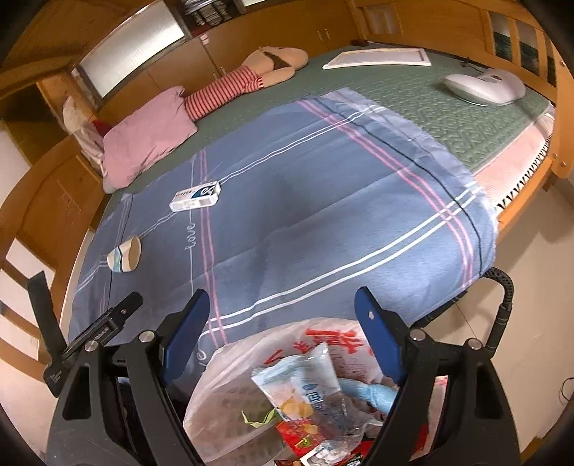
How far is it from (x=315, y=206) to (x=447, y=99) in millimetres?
491

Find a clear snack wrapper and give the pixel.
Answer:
[305,386]

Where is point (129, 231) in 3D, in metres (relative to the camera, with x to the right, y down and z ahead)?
(-0.450, -0.004, 0.528)

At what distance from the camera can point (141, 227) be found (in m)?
0.51

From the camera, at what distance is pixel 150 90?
1.01 metres

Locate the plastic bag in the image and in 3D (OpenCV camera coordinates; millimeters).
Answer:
(229, 390), at (-58, 168, 185)

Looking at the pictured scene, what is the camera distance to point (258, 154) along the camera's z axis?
1.555 feet

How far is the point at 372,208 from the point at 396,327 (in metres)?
0.23

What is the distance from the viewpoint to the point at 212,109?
0.95 metres

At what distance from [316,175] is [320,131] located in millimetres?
152

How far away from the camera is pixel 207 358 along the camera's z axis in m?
0.24

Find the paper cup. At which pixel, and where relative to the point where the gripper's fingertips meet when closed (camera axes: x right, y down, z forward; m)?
(124, 255), offset (-0.360, 0.016, 0.271)

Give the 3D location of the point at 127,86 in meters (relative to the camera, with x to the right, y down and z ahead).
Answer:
(-1.026, -0.953, 0.918)

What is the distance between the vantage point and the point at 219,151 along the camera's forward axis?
0.58m

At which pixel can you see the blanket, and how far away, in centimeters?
(323, 222), 29.6 centimeters

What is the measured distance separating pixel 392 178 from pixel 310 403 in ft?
1.01

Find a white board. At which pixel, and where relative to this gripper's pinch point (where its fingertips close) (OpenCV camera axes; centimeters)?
(377, 59), offset (42.2, -82.6, 57.9)

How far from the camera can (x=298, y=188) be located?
1.166ft

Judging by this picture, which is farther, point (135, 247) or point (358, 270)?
point (135, 247)

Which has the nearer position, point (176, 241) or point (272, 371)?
point (272, 371)

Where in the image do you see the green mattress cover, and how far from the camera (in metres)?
(430,118), 0.352 metres

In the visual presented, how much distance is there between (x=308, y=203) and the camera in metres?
0.33

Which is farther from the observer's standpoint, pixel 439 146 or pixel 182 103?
pixel 182 103
